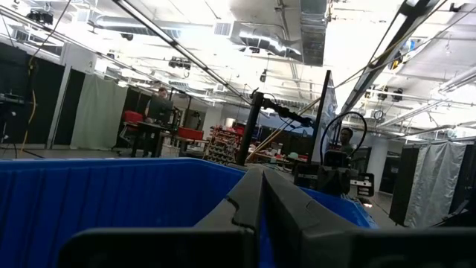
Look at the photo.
Approach-axis distance from fingertips to the bin located at column 65, row 196, please.

177 mm

How far is the bin located at column 65, row 196 laterally from where the fingertips are?

247 mm to the left

in my own camera frame should I move up or down so I'm pointing straight at the bin located at column 65, row 196

Down

